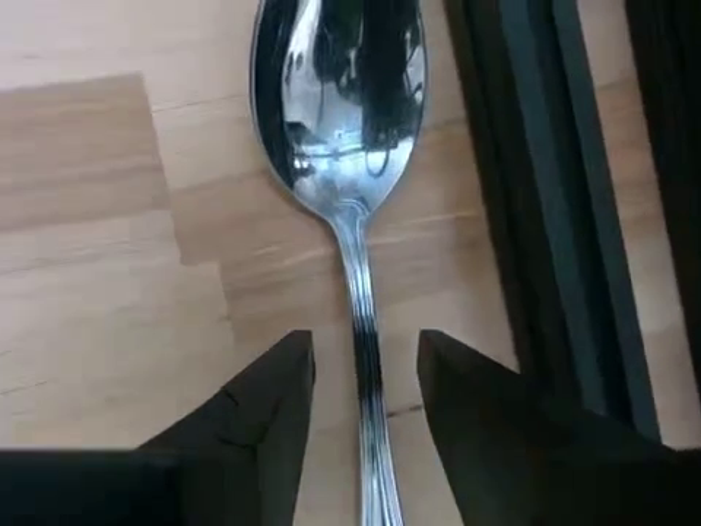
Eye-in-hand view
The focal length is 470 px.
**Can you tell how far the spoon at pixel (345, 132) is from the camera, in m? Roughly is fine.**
0.10 m.

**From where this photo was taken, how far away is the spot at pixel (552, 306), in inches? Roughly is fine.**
It's about 4 in away.

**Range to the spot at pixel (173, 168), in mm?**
That's 97 mm.

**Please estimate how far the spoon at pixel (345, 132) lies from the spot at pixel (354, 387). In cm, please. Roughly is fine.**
My estimate is 6 cm.

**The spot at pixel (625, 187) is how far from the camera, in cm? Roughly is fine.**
The camera is 13 cm from the spot at pixel (625, 187).

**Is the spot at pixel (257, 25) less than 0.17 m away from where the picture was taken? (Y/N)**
Y

